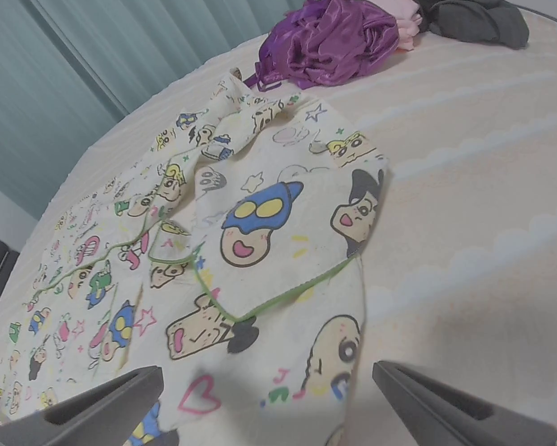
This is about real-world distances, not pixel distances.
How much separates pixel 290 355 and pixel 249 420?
38 millimetres

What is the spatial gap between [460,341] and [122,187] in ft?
1.459

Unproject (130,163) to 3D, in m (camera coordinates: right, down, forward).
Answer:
(-0.306, -0.132, 0.428)

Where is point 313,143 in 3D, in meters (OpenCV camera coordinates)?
(0.031, -0.070, 0.202)

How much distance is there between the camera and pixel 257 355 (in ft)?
0.333

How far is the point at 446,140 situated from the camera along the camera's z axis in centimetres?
15.4

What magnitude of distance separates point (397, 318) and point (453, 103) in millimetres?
210

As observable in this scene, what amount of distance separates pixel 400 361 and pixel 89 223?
451 mm

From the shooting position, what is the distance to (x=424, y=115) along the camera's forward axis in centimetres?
18.1

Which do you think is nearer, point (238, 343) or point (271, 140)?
point (238, 343)

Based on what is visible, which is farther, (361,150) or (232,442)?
(361,150)

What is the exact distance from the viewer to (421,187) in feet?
0.449

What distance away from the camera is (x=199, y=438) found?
0.274 ft

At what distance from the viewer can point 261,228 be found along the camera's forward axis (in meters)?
0.126

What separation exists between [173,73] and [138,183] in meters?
1.355

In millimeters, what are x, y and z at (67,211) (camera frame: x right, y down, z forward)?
(-555, -48, 475)

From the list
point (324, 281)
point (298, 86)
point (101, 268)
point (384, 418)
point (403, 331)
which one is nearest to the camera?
point (384, 418)

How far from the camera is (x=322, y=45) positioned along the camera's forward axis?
259mm

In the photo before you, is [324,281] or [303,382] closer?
[303,382]

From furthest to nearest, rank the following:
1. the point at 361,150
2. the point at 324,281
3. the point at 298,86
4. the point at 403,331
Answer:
1. the point at 298,86
2. the point at 361,150
3. the point at 324,281
4. the point at 403,331

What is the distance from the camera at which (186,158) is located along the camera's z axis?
238mm

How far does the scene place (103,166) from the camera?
55.6 cm

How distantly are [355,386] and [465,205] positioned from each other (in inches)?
4.61
